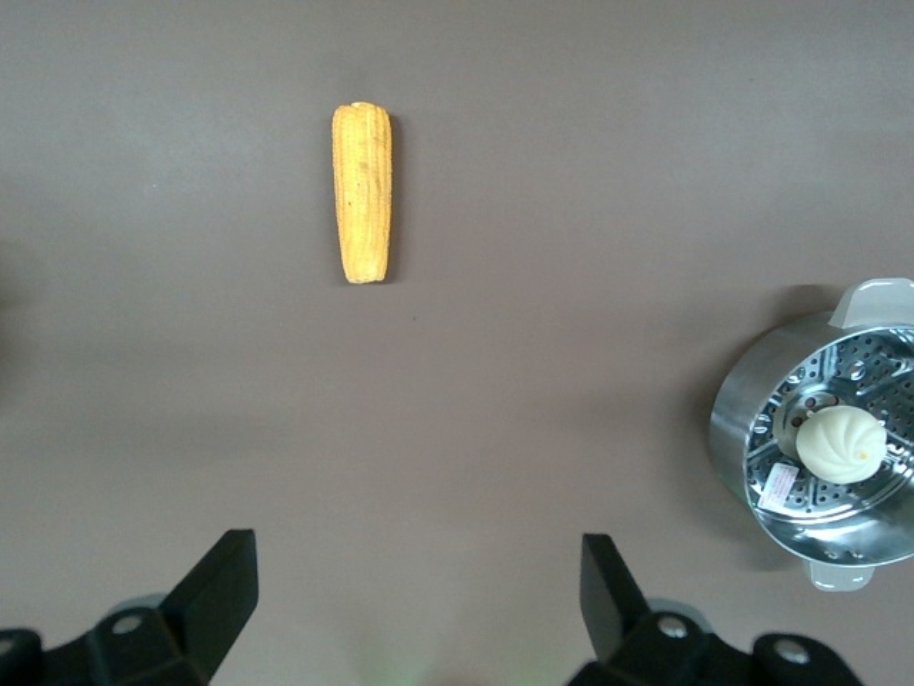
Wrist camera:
* **approx. length of the corn:** 15.3 cm
* **width of the corn in scene:** 4.7 cm
* **the perforated steel steamer basket camera depth:** 55.1 cm
